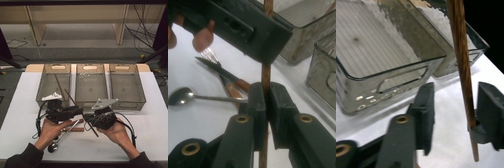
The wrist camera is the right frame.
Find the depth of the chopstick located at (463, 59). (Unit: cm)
about 6.8 centimetres
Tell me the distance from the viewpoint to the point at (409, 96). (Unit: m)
about 0.263 metres
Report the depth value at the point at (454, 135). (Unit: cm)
about 24.9 centimetres
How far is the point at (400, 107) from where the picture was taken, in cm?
about 24.4 centimetres
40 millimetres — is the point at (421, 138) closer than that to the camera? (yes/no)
no
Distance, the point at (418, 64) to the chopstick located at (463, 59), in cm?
about 14.0 centimetres
